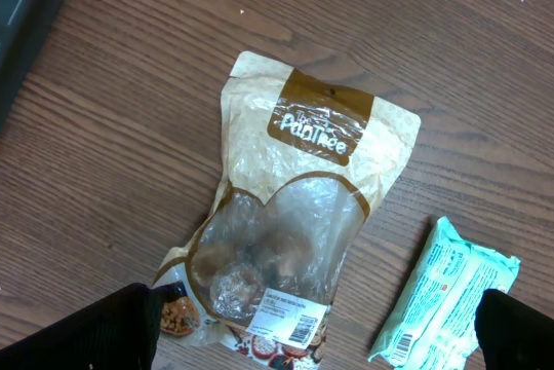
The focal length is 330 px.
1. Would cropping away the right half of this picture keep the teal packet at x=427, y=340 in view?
no
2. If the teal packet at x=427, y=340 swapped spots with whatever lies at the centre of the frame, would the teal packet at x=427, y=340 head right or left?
left
